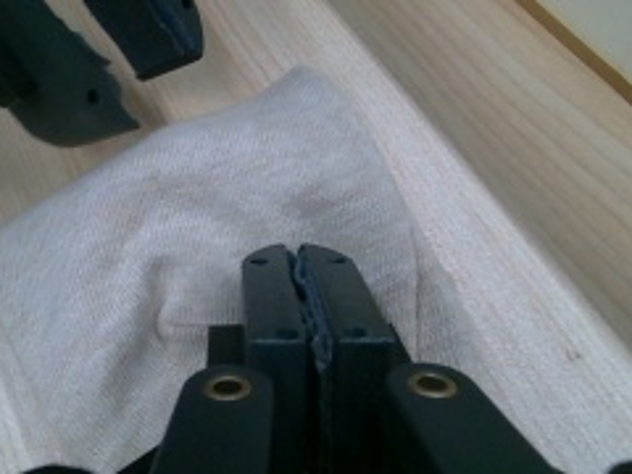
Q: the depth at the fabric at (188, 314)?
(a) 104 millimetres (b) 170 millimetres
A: a
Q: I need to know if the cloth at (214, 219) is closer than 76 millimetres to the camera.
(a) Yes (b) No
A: b
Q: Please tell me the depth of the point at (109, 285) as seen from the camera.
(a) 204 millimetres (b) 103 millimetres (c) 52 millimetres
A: b
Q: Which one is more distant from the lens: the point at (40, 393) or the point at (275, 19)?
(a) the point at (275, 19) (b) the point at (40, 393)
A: a
